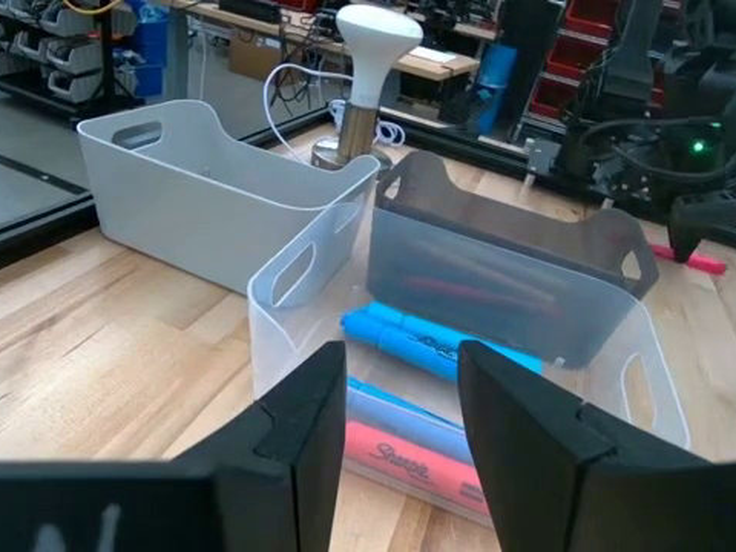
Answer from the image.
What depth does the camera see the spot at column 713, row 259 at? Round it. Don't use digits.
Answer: fifty-eight centimetres
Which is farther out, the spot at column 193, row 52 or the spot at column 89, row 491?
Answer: the spot at column 193, row 52
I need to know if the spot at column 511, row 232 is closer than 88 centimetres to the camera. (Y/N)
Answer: Y
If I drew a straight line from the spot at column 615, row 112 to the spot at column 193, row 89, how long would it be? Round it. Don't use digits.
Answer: two hundred ninety-five centimetres
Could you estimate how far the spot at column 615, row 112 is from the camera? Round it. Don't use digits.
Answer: sixty-two centimetres
